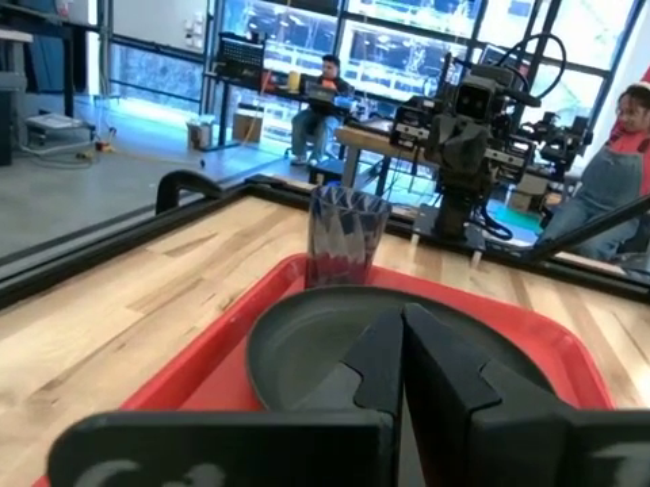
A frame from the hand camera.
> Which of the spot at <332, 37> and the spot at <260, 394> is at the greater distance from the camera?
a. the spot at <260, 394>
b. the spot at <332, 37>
b. the spot at <332, 37>
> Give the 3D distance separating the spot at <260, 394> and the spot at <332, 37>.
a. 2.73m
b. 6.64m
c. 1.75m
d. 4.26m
d. 4.26m
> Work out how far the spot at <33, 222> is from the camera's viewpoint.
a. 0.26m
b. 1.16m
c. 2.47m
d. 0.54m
c. 2.47m
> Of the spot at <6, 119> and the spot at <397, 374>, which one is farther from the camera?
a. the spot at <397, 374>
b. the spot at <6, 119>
b. the spot at <6, 119>
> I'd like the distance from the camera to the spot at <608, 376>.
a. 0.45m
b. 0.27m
a. 0.45m
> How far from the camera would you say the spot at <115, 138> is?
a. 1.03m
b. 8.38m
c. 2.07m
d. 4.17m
d. 4.17m
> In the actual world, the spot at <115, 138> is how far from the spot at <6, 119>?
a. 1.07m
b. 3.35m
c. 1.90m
a. 1.07m
